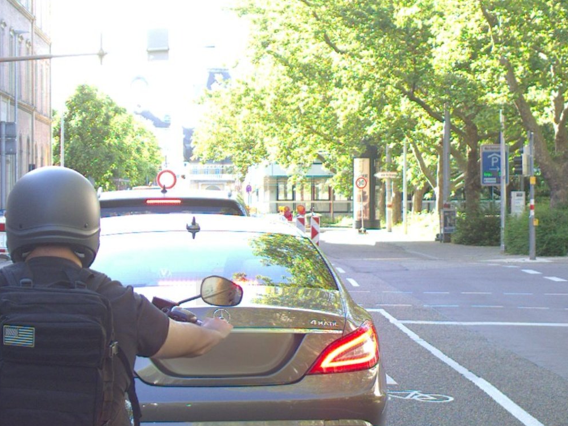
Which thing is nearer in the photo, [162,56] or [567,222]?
[162,56]

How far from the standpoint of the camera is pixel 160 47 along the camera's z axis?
170 ft

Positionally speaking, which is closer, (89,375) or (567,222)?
(89,375)

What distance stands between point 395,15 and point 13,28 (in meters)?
16.2

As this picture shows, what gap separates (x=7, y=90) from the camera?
242ft

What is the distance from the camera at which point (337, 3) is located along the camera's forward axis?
245 ft

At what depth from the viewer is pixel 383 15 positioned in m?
70.9

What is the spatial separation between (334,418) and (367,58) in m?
63.8

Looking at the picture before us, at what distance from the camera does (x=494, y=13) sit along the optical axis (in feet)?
181

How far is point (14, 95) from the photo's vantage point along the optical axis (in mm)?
75628

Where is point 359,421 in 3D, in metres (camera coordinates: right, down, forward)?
(0.35, 0.97, 9.15)

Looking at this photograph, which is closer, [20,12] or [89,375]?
[89,375]

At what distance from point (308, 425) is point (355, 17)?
221 feet

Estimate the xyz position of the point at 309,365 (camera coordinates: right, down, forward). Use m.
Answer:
(0.12, 0.71, 9.18)

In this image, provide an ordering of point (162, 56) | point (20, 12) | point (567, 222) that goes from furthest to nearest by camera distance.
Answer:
point (20, 12), point (567, 222), point (162, 56)

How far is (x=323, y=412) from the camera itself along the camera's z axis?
9130 millimetres

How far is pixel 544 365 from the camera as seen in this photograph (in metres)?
18.6

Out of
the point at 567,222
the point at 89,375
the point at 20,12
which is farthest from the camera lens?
the point at 20,12

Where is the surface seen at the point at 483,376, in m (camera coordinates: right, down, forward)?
(1.74, 1.42, 17.11)

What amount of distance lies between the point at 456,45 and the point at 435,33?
43.6 feet

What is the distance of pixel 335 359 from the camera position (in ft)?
29.3

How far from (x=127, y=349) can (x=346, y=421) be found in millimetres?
4204

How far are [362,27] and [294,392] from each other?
226 ft
